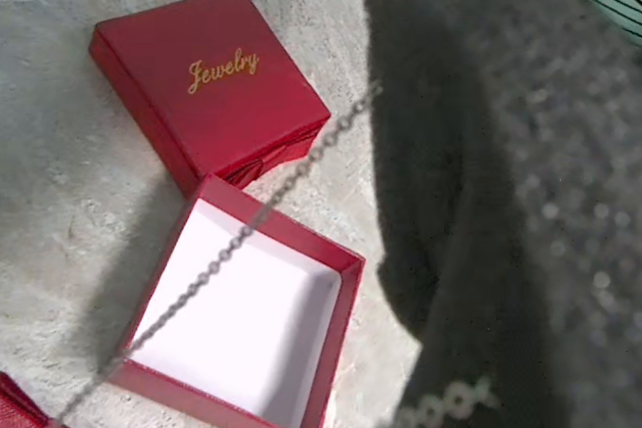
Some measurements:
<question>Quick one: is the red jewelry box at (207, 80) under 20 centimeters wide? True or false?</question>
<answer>true</answer>
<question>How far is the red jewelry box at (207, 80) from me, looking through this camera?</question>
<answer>324 millimeters</answer>
